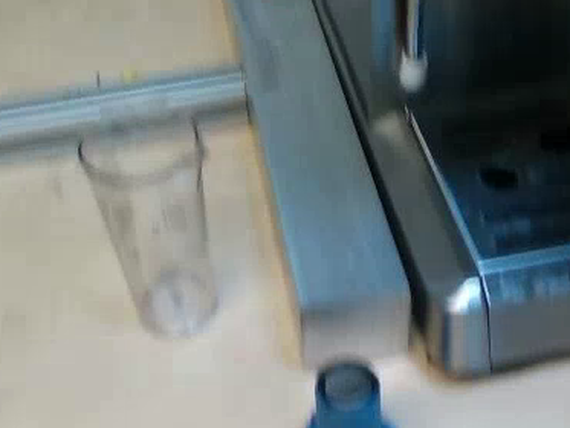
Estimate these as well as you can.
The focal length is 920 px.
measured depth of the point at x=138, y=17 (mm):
664
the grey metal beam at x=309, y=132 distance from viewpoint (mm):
490
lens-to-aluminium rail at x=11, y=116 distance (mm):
558
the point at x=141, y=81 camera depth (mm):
566
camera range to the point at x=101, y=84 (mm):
568
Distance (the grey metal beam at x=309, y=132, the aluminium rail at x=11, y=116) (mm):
190
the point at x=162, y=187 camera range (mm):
387
